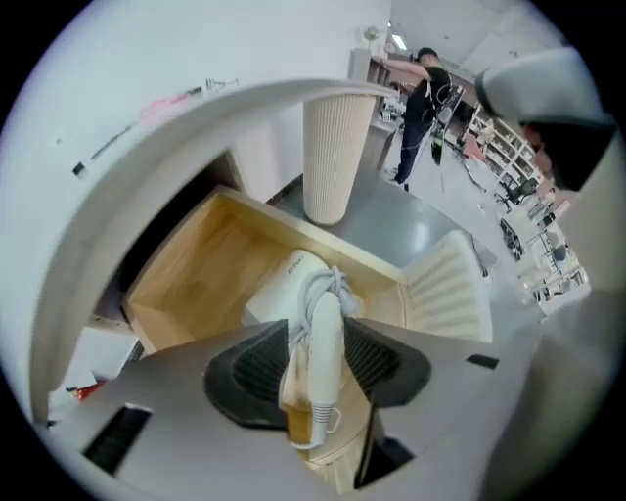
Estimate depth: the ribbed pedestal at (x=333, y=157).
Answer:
Approximately 0.547 m
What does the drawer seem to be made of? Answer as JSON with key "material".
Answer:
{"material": "wood"}
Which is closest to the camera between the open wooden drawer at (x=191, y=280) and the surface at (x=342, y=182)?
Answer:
The open wooden drawer at (x=191, y=280)
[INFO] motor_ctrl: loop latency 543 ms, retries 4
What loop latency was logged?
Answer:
543 ms
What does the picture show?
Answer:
A fisheye view of a gripper with black fingers at a white corded device over an open wooden drawer, with a person standing in the background.
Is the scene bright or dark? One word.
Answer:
Bright
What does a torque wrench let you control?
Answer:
How tightly a fastener is turned
